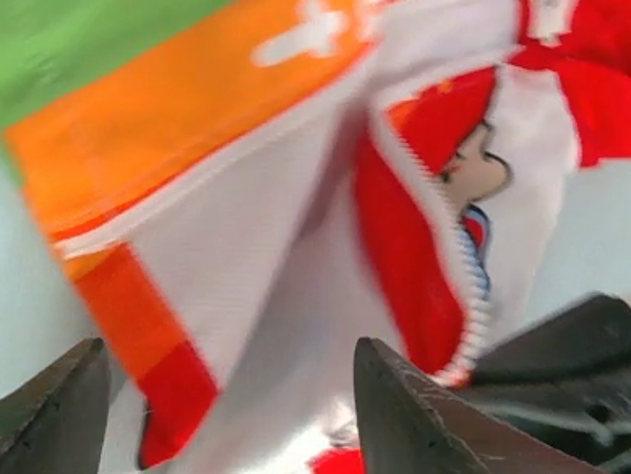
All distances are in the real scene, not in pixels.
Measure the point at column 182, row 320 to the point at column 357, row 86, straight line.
Approximately 0.103 meters.
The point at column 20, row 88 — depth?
Approximately 0.184 meters.
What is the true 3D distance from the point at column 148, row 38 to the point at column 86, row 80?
Approximately 0.025 meters.
